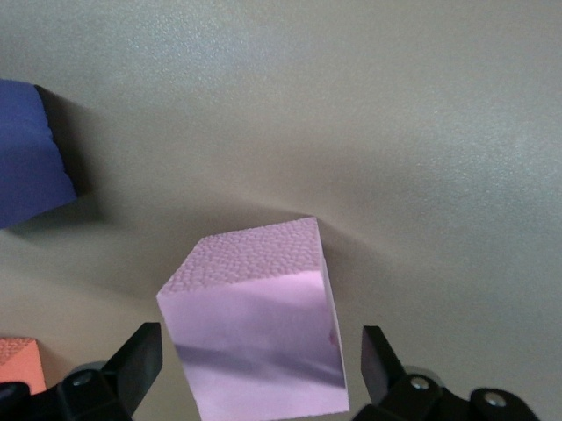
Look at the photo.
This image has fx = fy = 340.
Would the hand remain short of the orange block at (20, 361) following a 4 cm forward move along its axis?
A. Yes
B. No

B

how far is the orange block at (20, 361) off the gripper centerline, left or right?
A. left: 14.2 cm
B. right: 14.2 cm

A

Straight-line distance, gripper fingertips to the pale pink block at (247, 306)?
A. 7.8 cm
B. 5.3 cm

B

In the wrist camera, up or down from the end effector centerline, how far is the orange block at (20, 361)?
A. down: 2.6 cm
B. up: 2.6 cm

A

